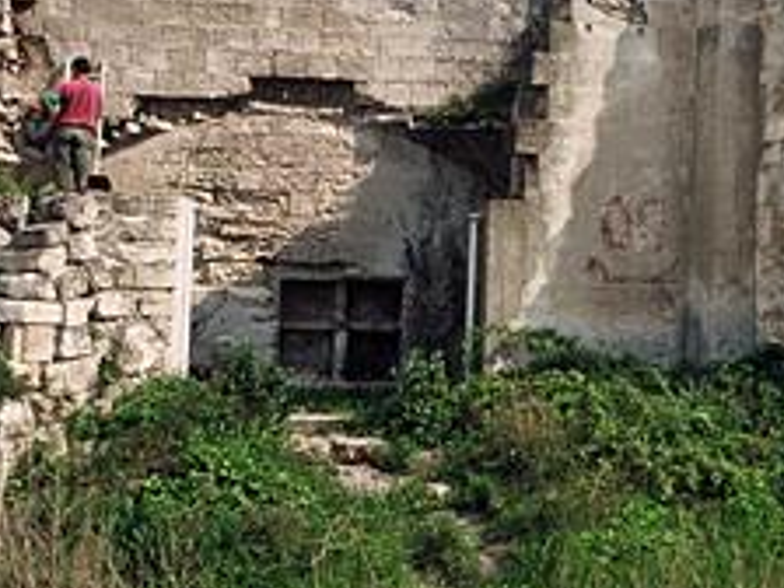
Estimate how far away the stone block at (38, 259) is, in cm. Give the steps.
Endpoints: (3, 264), (66, 261)
Actual size ≈ 37.6 cm
Size in the image = √((66 - 3)² + (264 - 261)²) = 63 px
Focal length ≈ 1480 px
Distance from the camera = focal length · actual size / size in the image = 1480 · 37.6 / 63 = 883.3 cm
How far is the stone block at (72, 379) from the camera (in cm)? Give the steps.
Endpoints: (44, 379), (98, 379)
Actual size ≈ 32.1 cm
Size in the image = 98 - 44 = 54 px
Distance from the camera = focal length · actual size / size in the image = 1480 · 32.1 / 54 = 879.8 cm
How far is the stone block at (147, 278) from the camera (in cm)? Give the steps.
Endpoints: (117, 274), (175, 276)
Actual size ≈ 37.0 cm
Size in the image = √((175 - 117)² + (276 - 274)²) = 58 px
Distance from the camera = focal length · actual size / size in the image = 1480 · 37.0 / 58 = 944.1 cm
